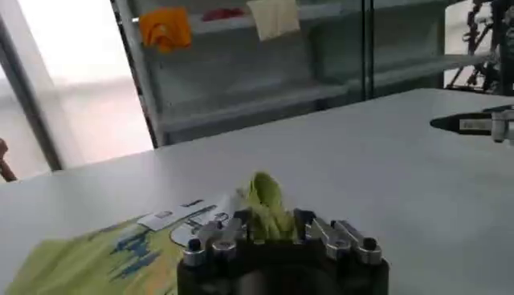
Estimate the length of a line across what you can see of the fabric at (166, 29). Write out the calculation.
True size ≈ 18.4 cm
Edge pixels: (141, 35), (189, 24)
Size in the image = √((189 - 141)² + (35 - 24)²) = 49 px
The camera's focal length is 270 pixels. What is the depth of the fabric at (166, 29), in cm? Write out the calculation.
Distance = focal length × true size / size in the image = 270 × 18.4 / 49 = 101.4 cm
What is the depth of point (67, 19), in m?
1.392
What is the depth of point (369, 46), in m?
1.153
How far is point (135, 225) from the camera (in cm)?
32.6
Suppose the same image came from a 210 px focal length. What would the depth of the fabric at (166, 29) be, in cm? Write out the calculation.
Distance = focal length × true size / size in the image = 210 × 18.4 / 49 = 78.9 cm
